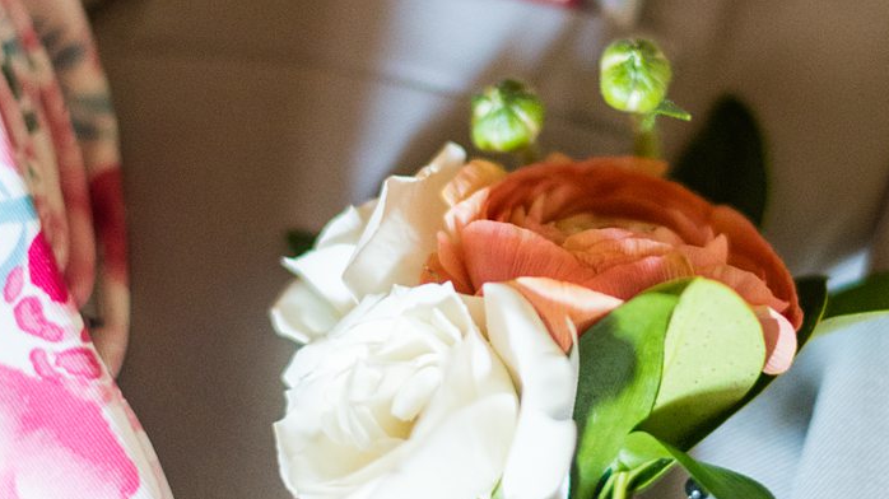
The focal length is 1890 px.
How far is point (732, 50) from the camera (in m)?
0.379
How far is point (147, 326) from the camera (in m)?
0.330
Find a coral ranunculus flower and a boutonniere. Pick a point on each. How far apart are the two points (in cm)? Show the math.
Coral ranunculus flower: pixel (611, 243), depth ≈ 26.7 cm
Boutonniere: pixel (553, 379), depth ≈ 25.0 cm
Difference across the image ≈ 1.9 cm
Depth difference = 26.7 - 25.0 = 1.7 cm
Total distance = sqrt(difference across the image^2 + depth difference^2) = sqrt(1.9^2 + 1.7^2) = 2.5 cm
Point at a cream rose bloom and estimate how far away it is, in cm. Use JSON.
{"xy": [427, 413], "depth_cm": 24.9}
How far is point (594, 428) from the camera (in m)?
0.269
